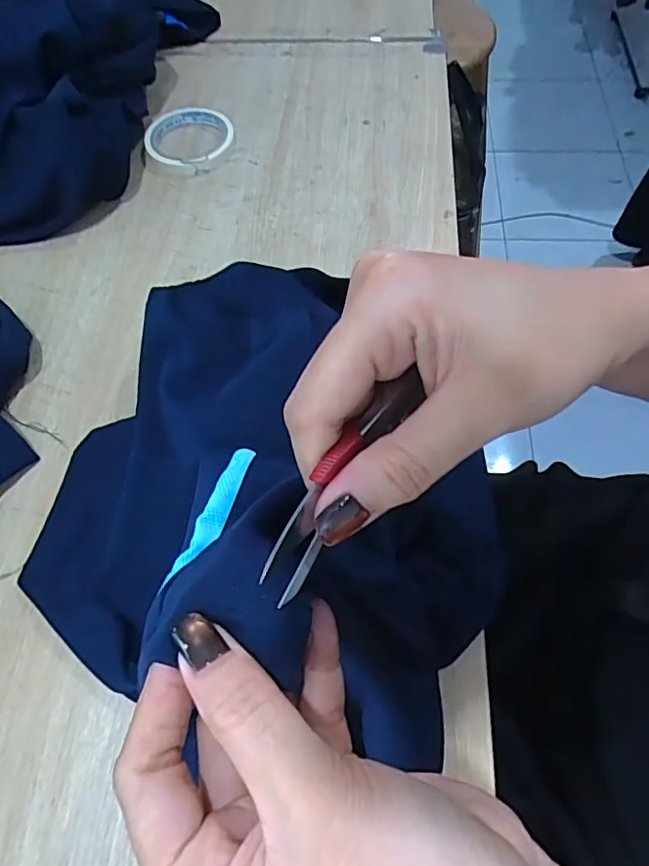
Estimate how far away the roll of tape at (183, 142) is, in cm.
58.3
